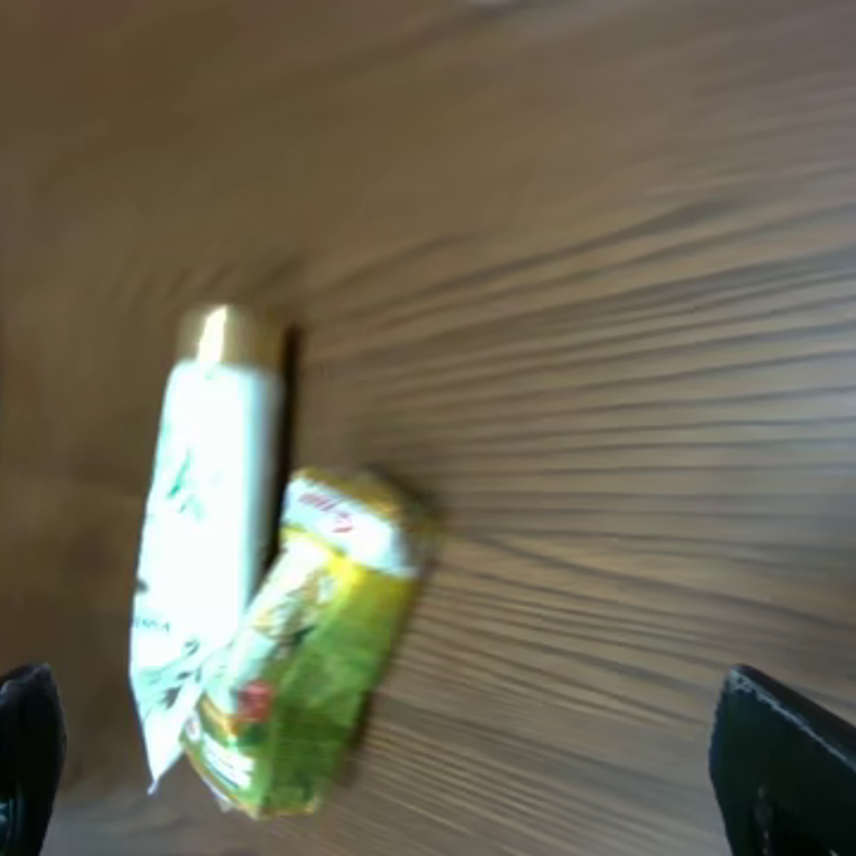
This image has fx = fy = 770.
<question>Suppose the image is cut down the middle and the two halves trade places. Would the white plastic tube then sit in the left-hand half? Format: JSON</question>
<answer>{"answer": "no"}</answer>
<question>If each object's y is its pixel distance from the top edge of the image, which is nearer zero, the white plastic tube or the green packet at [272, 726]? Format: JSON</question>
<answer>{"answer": "the white plastic tube"}</answer>
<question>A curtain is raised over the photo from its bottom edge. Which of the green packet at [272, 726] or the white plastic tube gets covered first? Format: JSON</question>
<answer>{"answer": "the green packet"}</answer>
